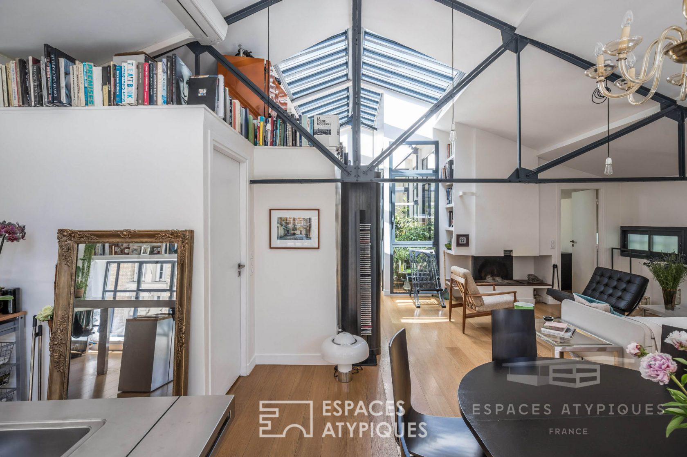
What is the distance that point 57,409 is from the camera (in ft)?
3.28

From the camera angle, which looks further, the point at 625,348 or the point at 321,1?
the point at 321,1

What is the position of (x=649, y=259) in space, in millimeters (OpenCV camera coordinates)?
(4648, 465, 4789)

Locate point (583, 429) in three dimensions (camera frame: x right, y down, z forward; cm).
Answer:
(90, 75, 118)

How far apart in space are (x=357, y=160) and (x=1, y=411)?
269cm

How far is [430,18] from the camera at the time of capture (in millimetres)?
3133

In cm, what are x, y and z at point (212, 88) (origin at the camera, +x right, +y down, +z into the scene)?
(-91, -97, 219)

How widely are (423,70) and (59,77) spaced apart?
13.9 ft

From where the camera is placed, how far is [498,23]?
2.89 m

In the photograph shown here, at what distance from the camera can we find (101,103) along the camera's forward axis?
2.12m

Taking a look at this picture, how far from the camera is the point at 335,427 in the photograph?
7.38 feet

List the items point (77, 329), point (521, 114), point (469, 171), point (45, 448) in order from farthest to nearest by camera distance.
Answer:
point (469, 171) > point (521, 114) > point (77, 329) > point (45, 448)

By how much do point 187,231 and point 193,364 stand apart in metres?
0.91

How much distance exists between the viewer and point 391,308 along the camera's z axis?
5574 millimetres

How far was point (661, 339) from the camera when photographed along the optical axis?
6.20 feet

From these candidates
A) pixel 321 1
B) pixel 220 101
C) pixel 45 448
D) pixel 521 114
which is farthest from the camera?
pixel 521 114

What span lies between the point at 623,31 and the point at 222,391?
3337mm

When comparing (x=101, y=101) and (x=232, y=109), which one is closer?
(x=101, y=101)

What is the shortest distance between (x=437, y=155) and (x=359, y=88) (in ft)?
12.3

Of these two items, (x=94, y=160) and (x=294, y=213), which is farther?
(x=294, y=213)

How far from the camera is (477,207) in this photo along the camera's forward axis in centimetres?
547

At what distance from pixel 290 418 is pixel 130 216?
1.83 metres

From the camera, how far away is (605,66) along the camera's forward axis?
5.21ft
